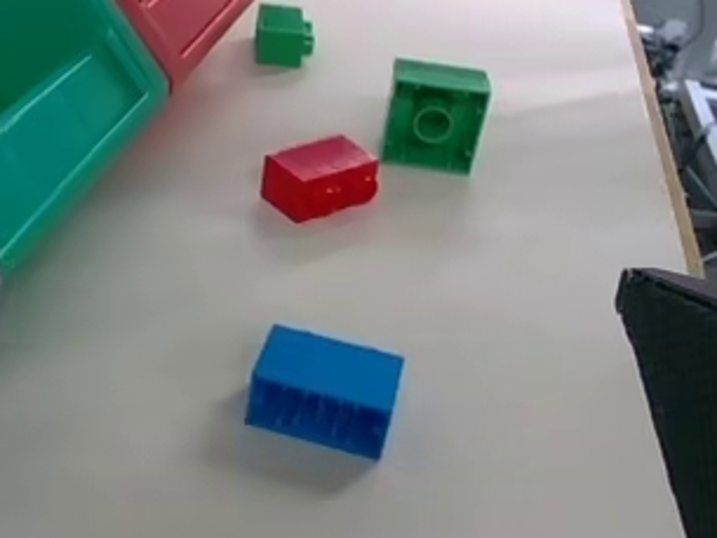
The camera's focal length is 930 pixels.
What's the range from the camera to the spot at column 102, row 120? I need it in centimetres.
Approximately 24.1 centimetres.
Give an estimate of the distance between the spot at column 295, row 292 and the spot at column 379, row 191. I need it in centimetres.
Approximately 6.7 centimetres.
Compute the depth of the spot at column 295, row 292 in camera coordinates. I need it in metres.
Approximately 0.252 metres.
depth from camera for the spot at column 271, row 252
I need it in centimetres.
Approximately 26.7 centimetres.
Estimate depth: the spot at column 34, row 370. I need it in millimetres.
Approximately 209 millimetres.
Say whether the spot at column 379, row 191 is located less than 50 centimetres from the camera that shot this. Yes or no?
Yes.
